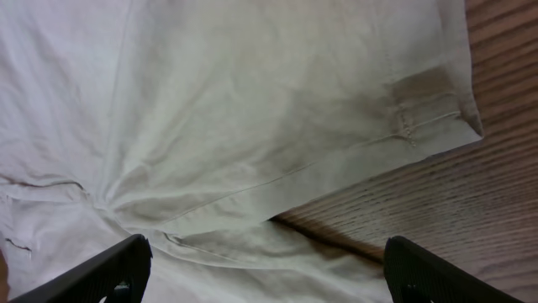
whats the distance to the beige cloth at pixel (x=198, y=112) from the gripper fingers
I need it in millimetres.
Around 142 millimeters to the beige cloth.
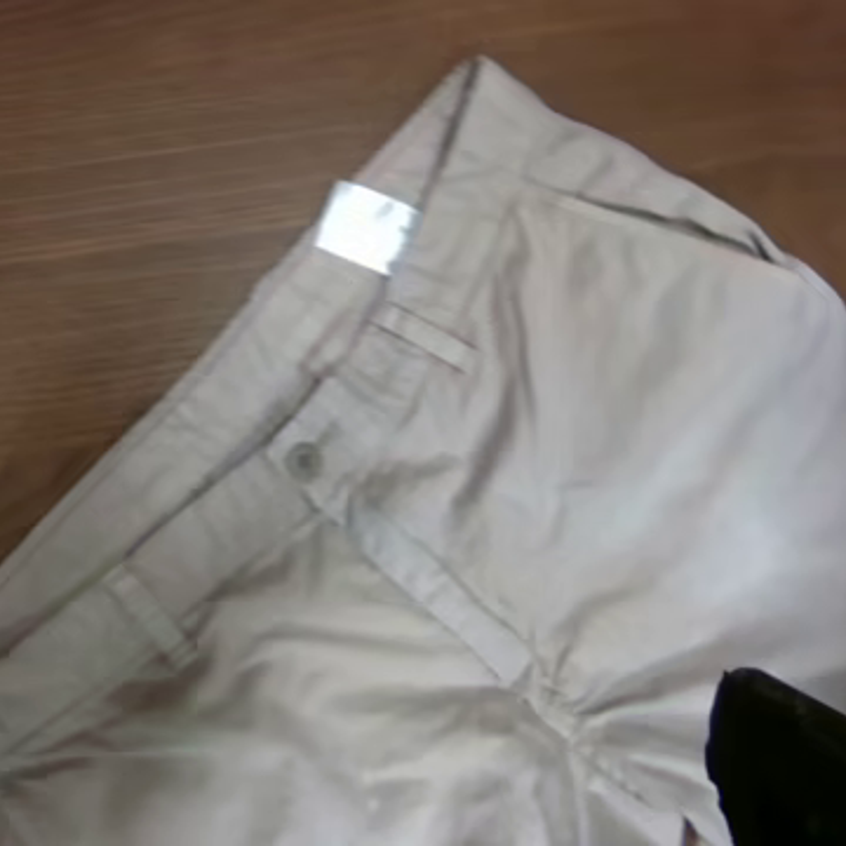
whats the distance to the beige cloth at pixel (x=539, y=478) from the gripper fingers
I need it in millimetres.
Around 321 millimeters to the beige cloth.
